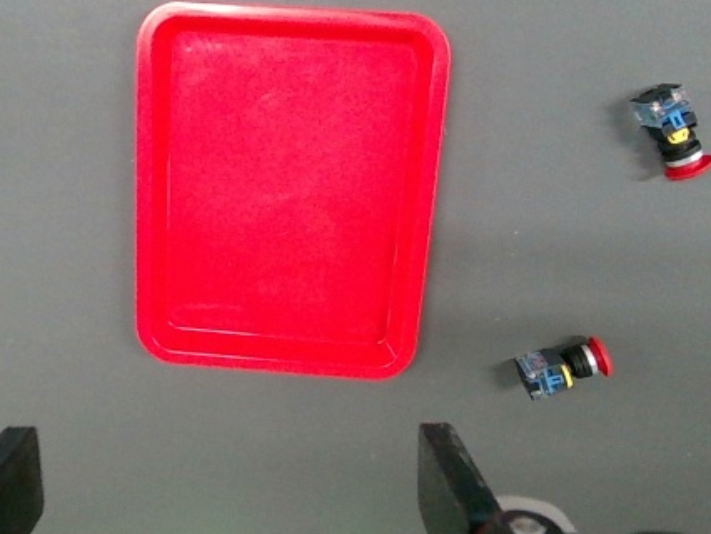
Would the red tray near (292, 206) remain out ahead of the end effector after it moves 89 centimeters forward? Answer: No
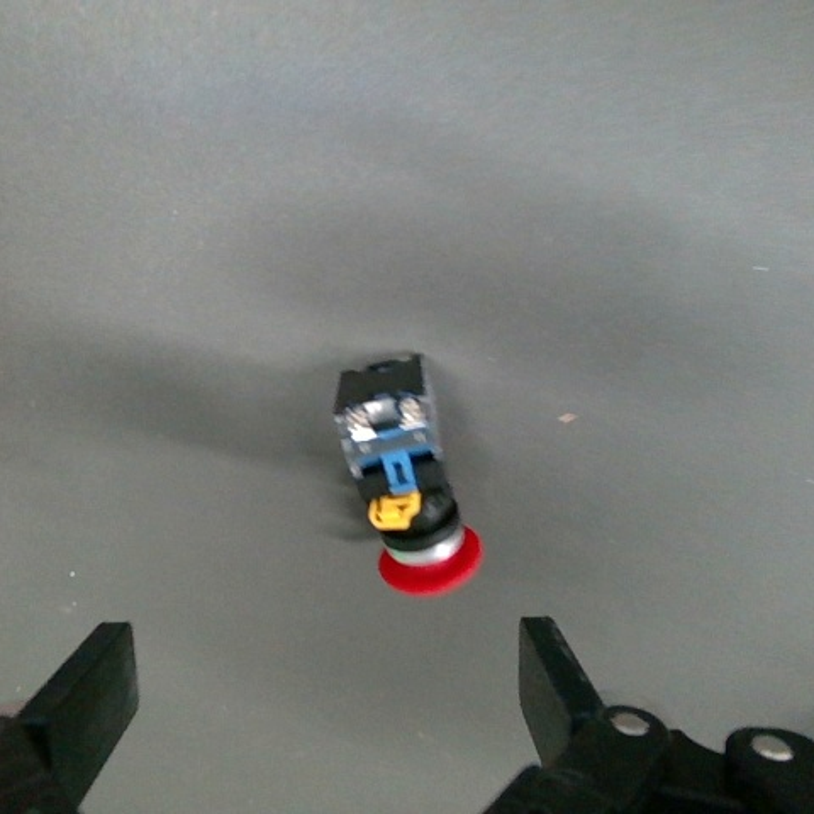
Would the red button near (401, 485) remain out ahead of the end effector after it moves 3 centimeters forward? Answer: Yes
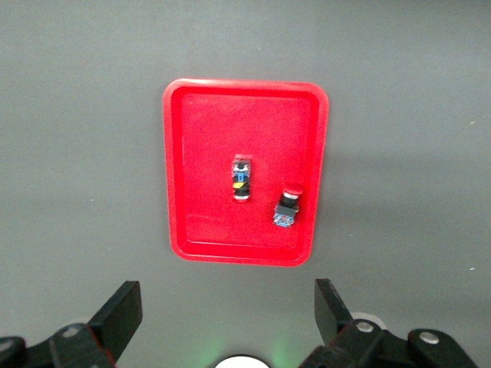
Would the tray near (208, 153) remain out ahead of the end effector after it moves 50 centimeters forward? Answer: No
